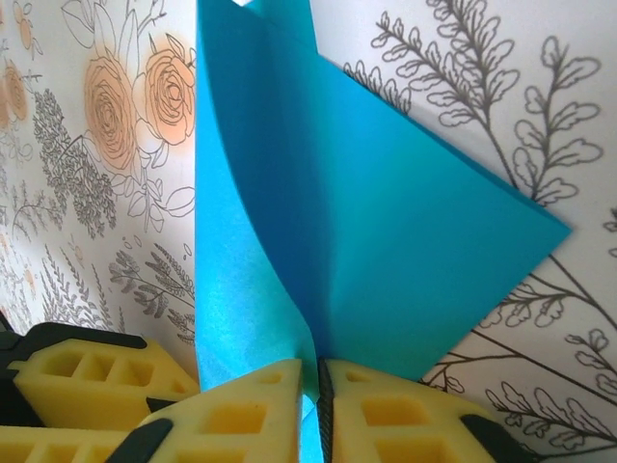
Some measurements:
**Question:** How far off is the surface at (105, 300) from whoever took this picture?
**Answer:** 0.184 metres.

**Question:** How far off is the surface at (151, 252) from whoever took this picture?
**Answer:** 0.139 metres.

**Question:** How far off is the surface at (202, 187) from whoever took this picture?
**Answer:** 0.086 metres.

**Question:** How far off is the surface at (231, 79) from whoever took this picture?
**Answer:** 0.075 metres.

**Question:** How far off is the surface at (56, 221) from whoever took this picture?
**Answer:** 0.204 metres.

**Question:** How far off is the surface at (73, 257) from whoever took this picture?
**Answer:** 0.199 metres.

